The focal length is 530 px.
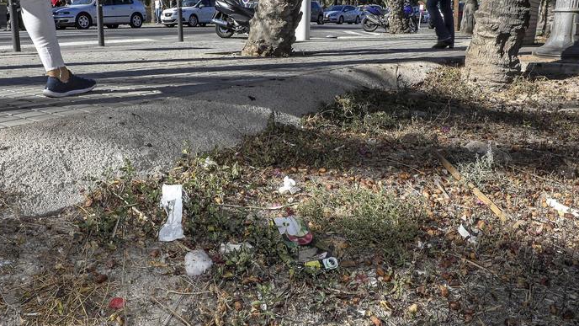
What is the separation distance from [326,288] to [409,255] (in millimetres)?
451

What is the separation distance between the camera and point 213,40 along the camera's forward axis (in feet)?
41.6

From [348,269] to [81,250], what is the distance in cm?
108

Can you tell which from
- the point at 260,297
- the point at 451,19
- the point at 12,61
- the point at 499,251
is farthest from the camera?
the point at 451,19

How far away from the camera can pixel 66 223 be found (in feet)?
7.10

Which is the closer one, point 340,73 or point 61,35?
point 340,73

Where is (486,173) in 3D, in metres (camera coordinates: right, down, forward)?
(1.13, 0.06, 3.16)

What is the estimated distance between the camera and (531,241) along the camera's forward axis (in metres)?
2.57

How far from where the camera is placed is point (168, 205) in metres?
2.33

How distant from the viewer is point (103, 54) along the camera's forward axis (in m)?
8.15

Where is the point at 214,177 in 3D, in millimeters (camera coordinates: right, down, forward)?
(-387, 70, 2679)

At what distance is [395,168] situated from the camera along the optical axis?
3.23 metres

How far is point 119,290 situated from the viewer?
1908 millimetres

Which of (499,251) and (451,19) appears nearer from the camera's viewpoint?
(499,251)

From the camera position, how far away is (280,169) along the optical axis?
3026mm

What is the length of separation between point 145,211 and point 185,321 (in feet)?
2.09

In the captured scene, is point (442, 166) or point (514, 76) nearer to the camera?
point (442, 166)

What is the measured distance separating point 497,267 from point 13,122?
2537 millimetres

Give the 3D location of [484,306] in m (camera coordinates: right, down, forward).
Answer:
(0.75, 0.55, 2.14)

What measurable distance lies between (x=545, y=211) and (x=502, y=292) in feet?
2.78

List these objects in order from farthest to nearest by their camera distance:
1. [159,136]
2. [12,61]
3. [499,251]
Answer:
[12,61] > [159,136] > [499,251]

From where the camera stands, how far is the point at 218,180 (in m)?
2.70

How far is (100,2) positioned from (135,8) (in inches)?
552
